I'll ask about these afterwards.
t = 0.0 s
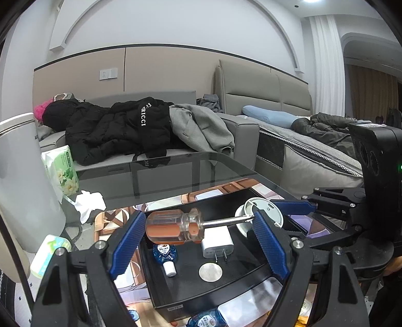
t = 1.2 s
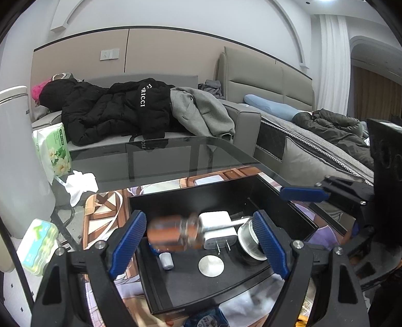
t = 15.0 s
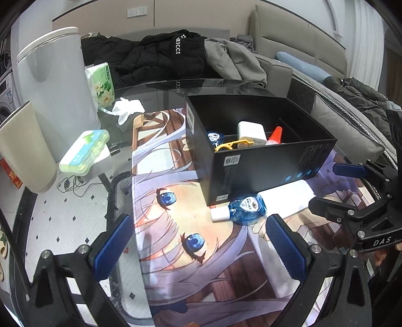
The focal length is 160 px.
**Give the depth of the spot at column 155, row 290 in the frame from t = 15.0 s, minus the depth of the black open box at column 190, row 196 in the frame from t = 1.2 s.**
-86 mm.

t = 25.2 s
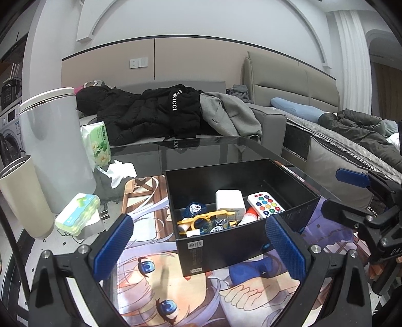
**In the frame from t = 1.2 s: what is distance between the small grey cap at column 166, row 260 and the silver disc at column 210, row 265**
About 51 mm.

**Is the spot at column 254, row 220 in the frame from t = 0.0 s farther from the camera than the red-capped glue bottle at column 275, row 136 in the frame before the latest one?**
No.

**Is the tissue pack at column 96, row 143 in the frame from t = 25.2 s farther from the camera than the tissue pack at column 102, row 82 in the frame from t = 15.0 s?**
Yes.

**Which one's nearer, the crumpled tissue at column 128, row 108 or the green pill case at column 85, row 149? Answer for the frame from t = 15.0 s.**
The green pill case.

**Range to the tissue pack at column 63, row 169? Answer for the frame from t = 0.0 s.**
About 267 mm.

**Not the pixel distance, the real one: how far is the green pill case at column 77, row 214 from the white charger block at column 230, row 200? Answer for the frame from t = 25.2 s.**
About 229 mm.

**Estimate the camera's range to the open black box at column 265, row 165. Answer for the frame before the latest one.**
About 138 mm.

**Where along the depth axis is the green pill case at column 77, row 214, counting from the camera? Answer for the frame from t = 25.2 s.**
About 168 mm.

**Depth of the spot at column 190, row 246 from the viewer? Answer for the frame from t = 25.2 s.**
About 117 mm.

